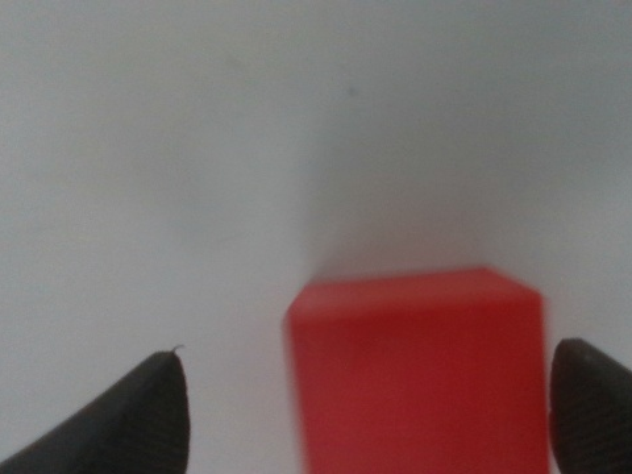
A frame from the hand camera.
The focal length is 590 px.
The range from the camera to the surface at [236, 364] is eighteen centimetres.
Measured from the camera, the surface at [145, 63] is seventeen centimetres away.
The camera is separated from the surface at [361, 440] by fourteen centimetres.
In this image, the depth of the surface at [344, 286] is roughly sixteen centimetres.
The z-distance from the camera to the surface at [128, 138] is seventeen centimetres.
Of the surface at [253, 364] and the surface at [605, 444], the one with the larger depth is the surface at [253, 364].
